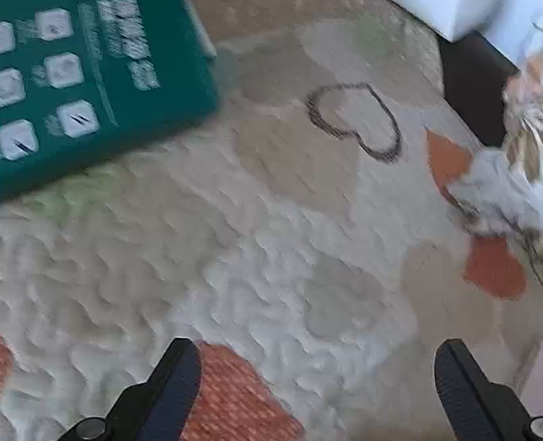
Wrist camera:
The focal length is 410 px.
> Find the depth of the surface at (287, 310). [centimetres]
25.4 cm
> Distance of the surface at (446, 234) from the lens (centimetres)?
35.5 cm
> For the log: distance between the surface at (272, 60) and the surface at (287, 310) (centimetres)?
25.0 cm
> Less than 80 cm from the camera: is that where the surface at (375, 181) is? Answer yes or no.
Yes
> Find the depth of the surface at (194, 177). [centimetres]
27.4 cm
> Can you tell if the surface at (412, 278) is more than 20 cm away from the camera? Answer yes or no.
Yes
